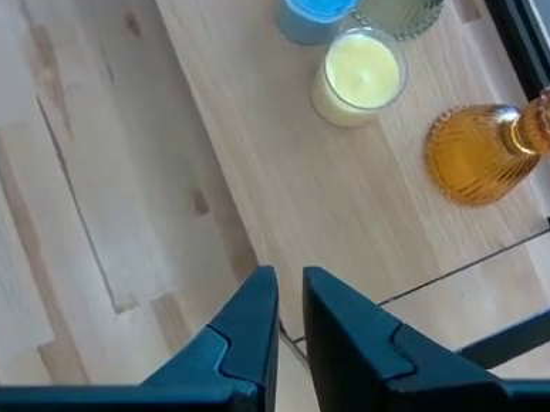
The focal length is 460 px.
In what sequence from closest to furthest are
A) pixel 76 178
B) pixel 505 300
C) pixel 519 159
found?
pixel 519 159
pixel 76 178
pixel 505 300

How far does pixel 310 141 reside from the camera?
1.001 ft

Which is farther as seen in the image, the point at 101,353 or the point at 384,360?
the point at 101,353

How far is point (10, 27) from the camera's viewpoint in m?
0.33

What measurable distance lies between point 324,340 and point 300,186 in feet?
0.72

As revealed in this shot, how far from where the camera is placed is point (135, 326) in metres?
0.32

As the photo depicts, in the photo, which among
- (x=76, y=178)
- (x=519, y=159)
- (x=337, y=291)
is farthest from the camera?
(x=76, y=178)

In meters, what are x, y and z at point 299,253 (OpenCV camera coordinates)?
(0.015, 0.030, 0.295)

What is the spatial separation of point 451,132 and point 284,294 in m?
0.15

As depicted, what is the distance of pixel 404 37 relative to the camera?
322 millimetres

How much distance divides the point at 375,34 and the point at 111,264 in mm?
231

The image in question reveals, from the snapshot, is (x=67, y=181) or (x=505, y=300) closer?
(x=67, y=181)

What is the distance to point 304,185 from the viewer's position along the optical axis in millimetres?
301

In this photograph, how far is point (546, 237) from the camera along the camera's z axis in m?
0.37

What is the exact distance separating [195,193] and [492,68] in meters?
0.26

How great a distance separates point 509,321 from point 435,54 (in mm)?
208

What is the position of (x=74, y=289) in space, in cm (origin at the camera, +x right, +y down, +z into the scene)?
(-14.0, 5.8, 31.6)

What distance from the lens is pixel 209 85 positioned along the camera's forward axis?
30.0cm

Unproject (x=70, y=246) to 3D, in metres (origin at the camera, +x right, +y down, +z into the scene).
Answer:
(-0.144, 0.028, 0.319)

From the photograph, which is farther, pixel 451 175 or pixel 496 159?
pixel 451 175

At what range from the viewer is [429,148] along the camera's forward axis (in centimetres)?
31.3

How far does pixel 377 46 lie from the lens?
0.920 feet

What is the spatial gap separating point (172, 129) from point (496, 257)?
0.871 feet
